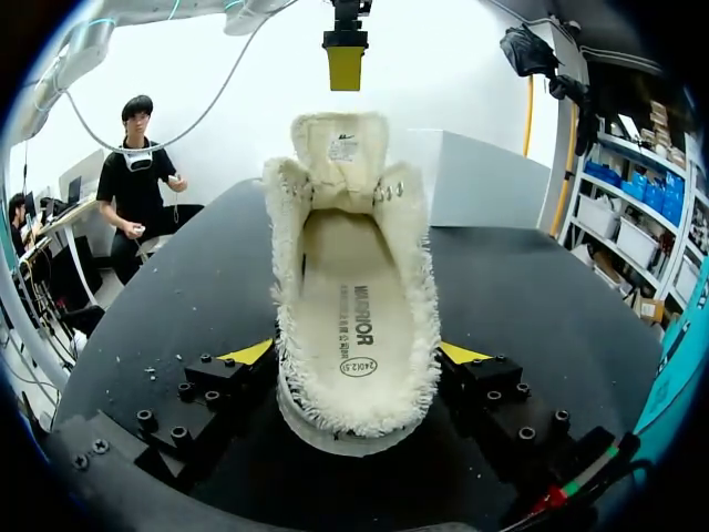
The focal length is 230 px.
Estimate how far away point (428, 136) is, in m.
0.296
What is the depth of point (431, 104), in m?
1.262
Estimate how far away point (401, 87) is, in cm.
119.7
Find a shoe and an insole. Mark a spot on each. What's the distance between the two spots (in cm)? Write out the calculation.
Shoe: at (358, 340), depth: about 11.6 cm
Insole: at (352, 315), depth: about 13.1 cm
Gap in the image plane: about 1.1 cm
Depth gap = 13.1 - 11.6 = 1.5 cm
Distance = sqrt(gap in the image plane^2 + depth gap^2) = sqrt(1.1^2 + 1.5^2) = 1.9 cm
